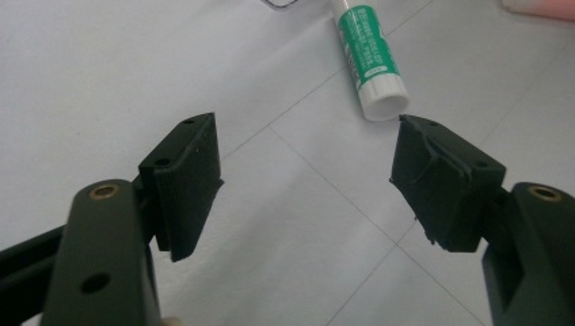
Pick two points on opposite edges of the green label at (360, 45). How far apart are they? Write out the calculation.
Physical span ~ 2.2 cm
Edge pixels: (345, 51), (382, 38)
Span in pixels = sqrt((382 - 345)**2 + (51 - 38)**2) = 39 px
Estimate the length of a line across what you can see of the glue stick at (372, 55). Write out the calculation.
Physical span ~ 2.4 cm
Edge pixels: (348, 63), (390, 51)
Span in pixels = sqrt((390 - 348)**2 + (63 - 51)**2) = 44 px
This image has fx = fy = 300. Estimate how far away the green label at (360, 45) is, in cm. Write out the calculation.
Depth = focal length * physical span / span in pixels = 300 * 2.2 / 39 = 16.9 cm
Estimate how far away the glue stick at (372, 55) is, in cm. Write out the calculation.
Depth = focal length * physical span / span in pixels = 300 * 2.4 / 44 = 16.4 cm
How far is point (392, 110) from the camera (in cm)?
16.3
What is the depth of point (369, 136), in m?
0.168
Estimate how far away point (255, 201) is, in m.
0.149
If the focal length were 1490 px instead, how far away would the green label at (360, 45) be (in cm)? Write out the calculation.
Depth = focal length * physical span / span in pixels = 1490 * 2.2 / 39 = 84.1 cm
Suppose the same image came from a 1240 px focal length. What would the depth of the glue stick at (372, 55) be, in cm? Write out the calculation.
Depth = focal length * physical span / span in pixels = 1240 * 2.4 / 44 = 67.6 cm
